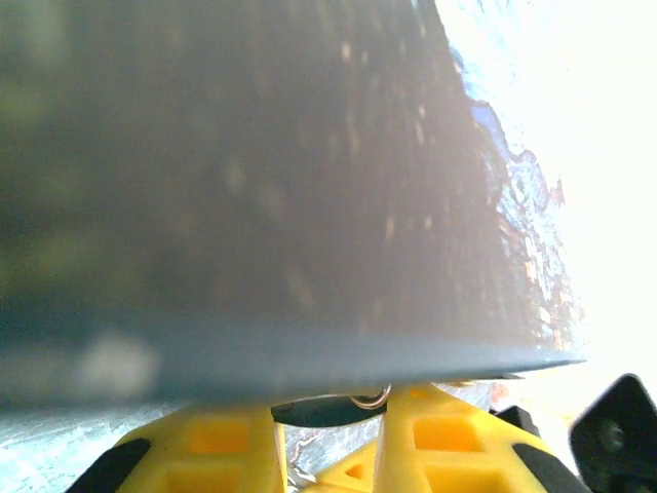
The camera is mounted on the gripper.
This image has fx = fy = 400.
Looking at this photo, what's the depth of point x=595, y=315? Round it.
Answer:
52 centimetres
Point x=559, y=66 is how far from the camera? Round it.
Answer:
44 centimetres
What's the 3D distance point x=489, y=428 to point x=559, y=66? Round it.
Answer:
50 centimetres
